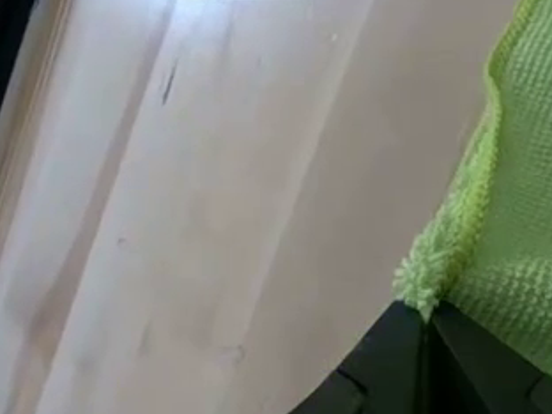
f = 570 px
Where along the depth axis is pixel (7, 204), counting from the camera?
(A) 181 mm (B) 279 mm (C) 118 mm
(B) 279 mm
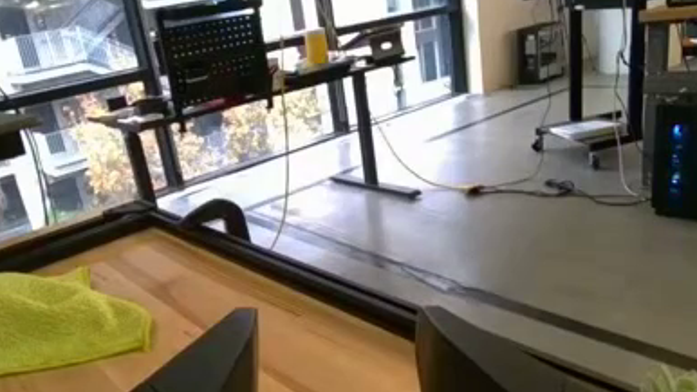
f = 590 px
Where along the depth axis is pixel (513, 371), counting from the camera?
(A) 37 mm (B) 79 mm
(B) 79 mm
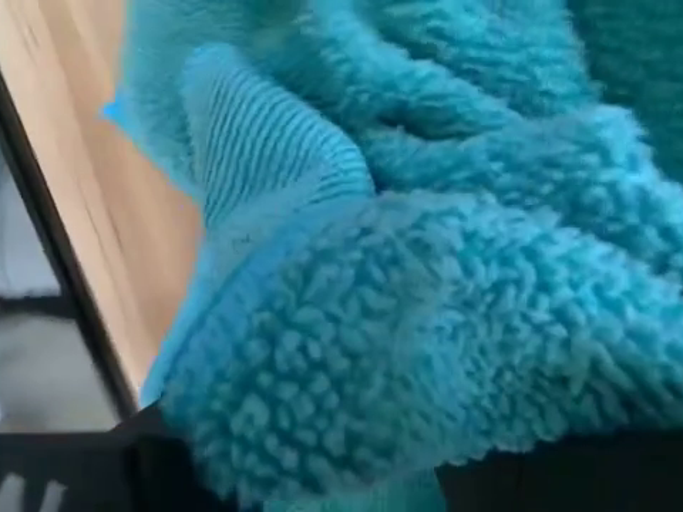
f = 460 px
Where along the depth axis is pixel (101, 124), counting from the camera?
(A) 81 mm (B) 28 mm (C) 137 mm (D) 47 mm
(C) 137 mm
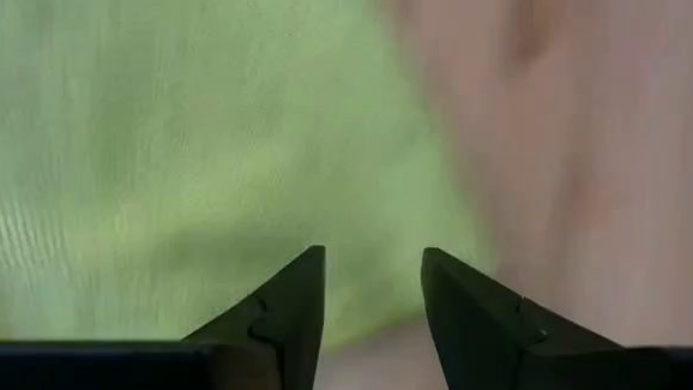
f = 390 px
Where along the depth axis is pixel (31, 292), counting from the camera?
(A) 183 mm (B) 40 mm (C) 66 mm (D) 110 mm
(D) 110 mm
